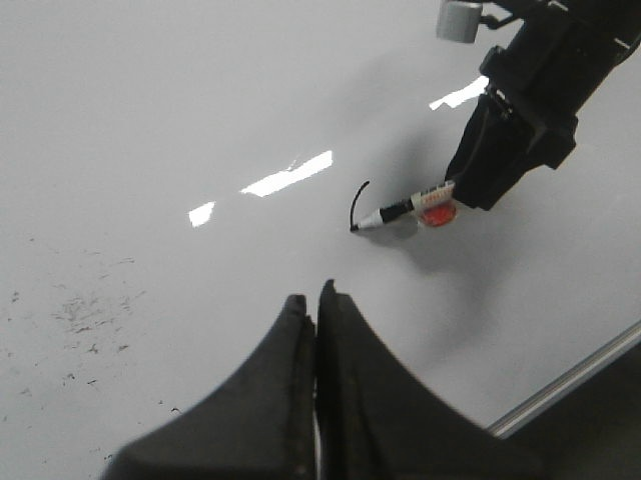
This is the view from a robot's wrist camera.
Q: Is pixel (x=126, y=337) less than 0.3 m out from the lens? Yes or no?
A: No
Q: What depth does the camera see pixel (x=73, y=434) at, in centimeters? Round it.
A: Pixel (x=73, y=434) sits about 35 cm away.
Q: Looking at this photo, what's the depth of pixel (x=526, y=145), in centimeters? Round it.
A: 33 cm.
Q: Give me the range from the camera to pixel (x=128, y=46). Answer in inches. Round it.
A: Estimated at 15 in.
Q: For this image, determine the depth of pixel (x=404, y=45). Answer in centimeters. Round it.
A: About 45 cm from the camera.
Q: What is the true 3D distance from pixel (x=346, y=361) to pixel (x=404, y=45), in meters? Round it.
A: Estimated: 0.41 m.
